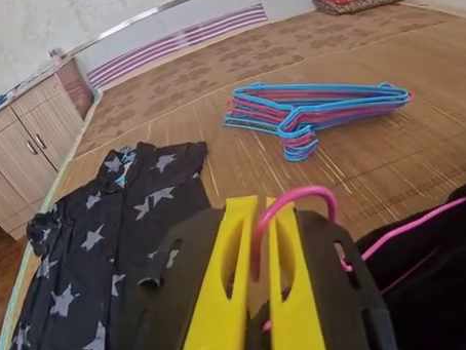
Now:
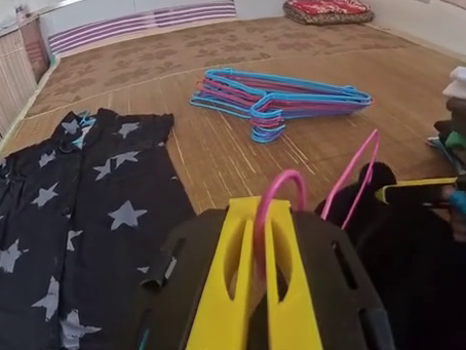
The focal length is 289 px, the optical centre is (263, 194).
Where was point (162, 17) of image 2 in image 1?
[194, 35]
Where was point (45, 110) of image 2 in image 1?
[91, 148]
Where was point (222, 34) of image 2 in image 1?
[254, 41]
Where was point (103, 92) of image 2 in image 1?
[142, 123]
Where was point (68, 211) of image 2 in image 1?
[111, 256]
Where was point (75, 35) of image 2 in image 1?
[113, 67]
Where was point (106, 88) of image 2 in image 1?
[145, 119]
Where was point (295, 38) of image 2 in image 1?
[328, 32]
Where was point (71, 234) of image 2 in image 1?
[115, 278]
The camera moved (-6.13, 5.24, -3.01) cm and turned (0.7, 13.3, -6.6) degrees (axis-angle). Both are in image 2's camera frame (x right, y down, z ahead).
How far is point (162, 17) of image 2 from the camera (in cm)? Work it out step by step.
Match in image 1: (194, 35)
Lens distortion: too large to triangulate
Depth by eye ≈ 154.8 cm
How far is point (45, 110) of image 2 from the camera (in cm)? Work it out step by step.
Match in image 1: (91, 148)
Lens distortion: too large to triangulate
Depth by eye ≈ 87.3 cm
